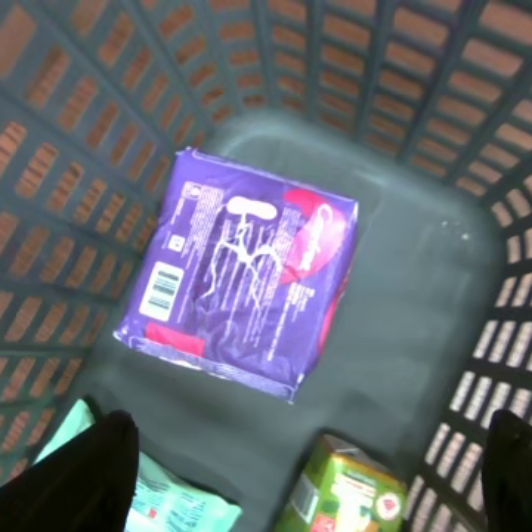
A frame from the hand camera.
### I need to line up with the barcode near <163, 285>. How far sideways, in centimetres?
8.2 left

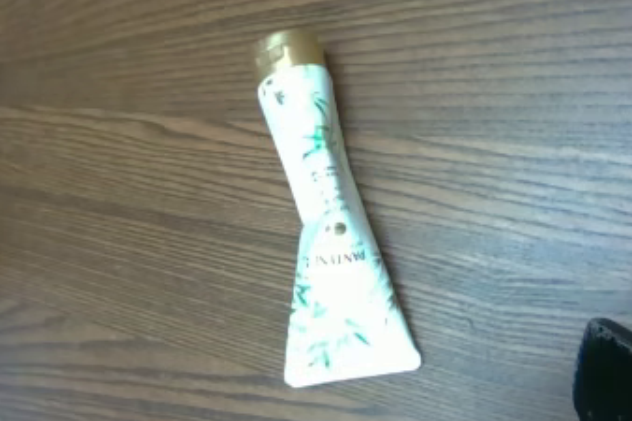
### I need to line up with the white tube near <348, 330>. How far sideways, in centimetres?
3.8 right

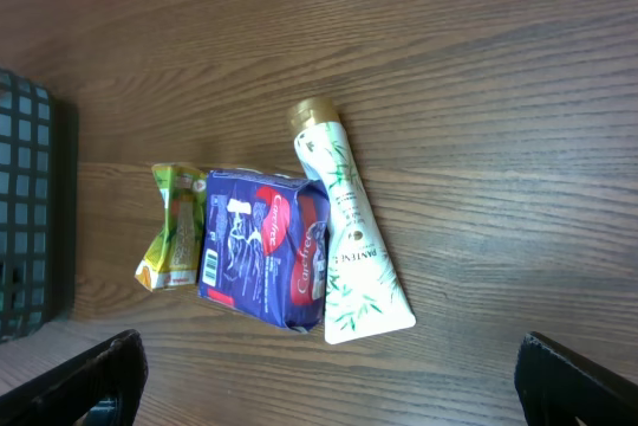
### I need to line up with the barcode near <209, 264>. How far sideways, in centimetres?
11.3 left

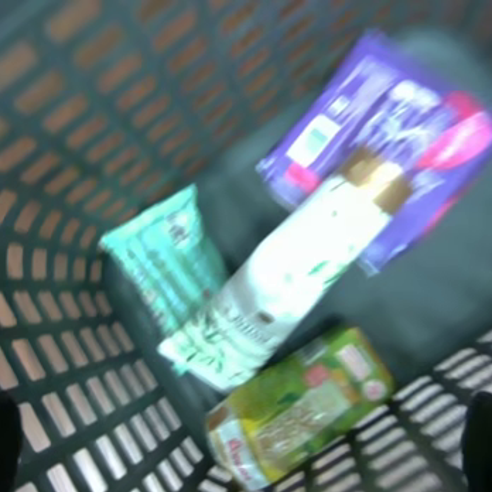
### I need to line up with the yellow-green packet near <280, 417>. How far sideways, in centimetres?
3.3 right

